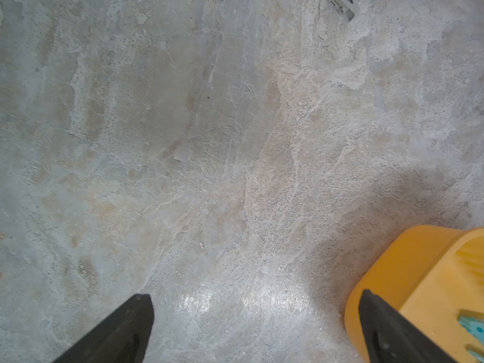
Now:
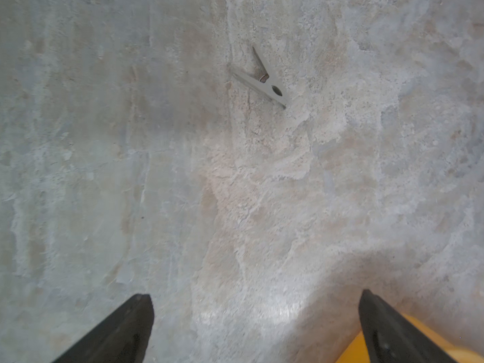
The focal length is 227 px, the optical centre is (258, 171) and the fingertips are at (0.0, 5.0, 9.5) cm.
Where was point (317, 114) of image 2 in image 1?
[376, 33]
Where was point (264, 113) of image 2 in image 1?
[331, 21]
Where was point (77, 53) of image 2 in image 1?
out of view
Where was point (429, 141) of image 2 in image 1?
[462, 78]
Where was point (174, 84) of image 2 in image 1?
out of view
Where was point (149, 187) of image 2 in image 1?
[218, 69]
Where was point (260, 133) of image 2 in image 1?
[325, 39]
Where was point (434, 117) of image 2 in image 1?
[467, 58]
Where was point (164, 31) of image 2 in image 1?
out of view
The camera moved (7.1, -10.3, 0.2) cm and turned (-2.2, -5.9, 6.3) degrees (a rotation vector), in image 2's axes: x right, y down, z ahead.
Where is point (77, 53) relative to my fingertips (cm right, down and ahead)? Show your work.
Match in image 1: out of view, so can't triangulate
Depth by eye ≈ 18.8 cm
Right of the camera ≈ -15.0 cm
Down from the camera ≈ -9.2 cm
From the fingertips = (right, down, depth) − fingertips = (-15.0, -9.2, 18.8) − (0.0, 5.0, 9.5) = (-15.0, -14.2, 9.3) cm
If I closed now, would that point be between the fingertips? no
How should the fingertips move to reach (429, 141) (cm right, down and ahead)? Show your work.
Match in image 1: (462, 78)
Lens distortion: small
With the camera's turn undone = (462, 78) rotated by (2.2, 5.9, -6.3) degrees = (500, 31)
Parallax in y = 31 − 141 = -110 px
Pixels from centre = 31 − 171 = -140 px
Depth = (focal length × move down − pixels from centre × move ahead) ÷ parallax = (227 × (-10.3) − (-140) × 0.2) ÷ (-110) = (-2338.1 − (-28)) ÷ (-110) = -2310.1 ÷ (-110) = 21.0 cm
Right of the camera ≈ 15.9 cm
Down from the camera ≈ -2.6 cm
From the fingertips = (right, down, depth) − fingertips = (15.9, -2.6, 21.0) − (0.0, 5.0, 9.5) = (15.9, -7.6, 11.5) cm
If I closed now, would that point be between the fingertips? no
